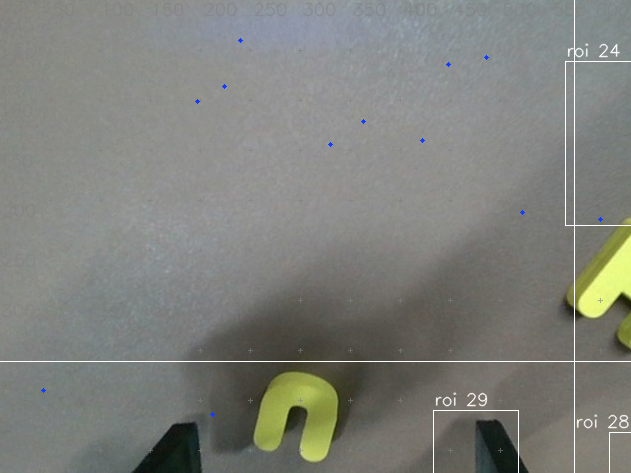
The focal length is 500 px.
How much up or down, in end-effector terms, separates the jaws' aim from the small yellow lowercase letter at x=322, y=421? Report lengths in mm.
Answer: 10 millimeters up
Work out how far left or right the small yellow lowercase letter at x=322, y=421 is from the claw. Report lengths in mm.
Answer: 4 millimeters left
